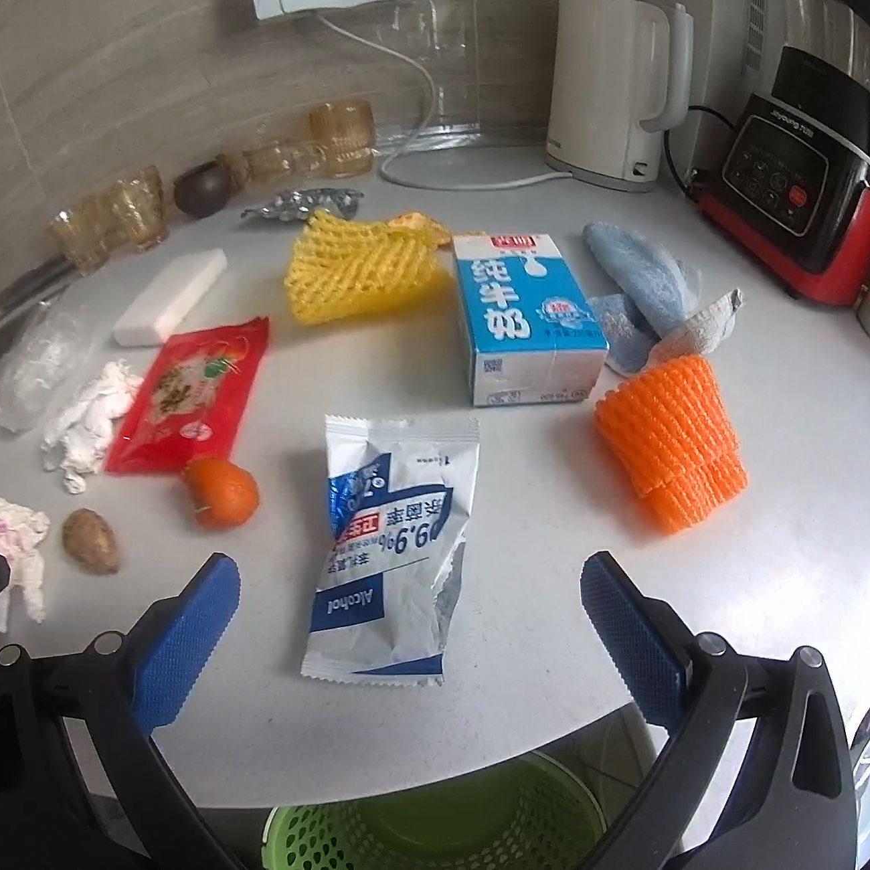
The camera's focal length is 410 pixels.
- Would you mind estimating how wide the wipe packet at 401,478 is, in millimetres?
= 51
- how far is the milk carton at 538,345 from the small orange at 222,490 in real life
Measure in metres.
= 0.150
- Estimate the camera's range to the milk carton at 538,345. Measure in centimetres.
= 17.2
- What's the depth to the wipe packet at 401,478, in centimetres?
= 16.3
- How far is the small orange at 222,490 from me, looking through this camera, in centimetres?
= 16.3
